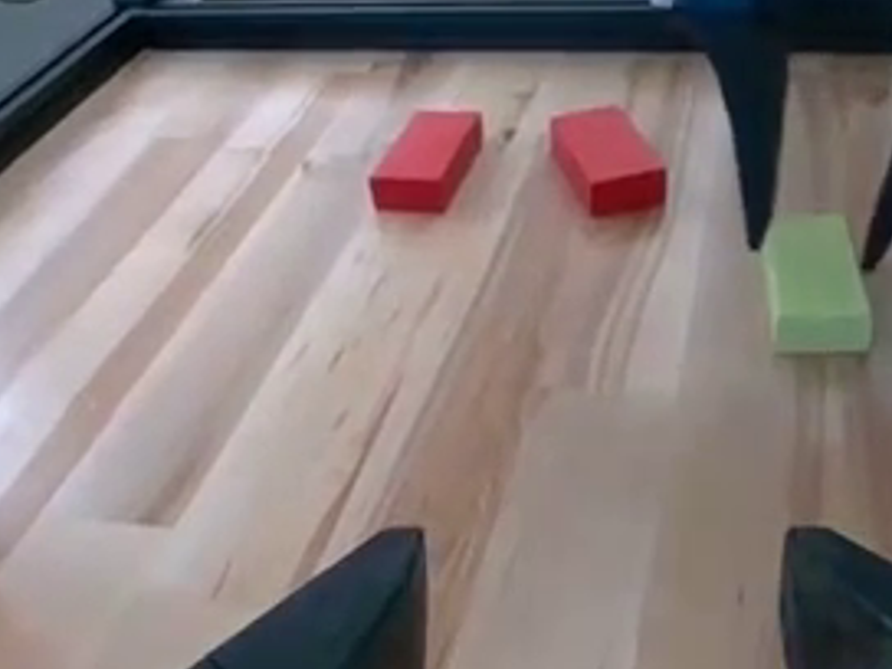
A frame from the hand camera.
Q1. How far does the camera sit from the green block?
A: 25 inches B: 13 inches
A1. B

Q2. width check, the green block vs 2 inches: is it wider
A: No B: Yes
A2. A

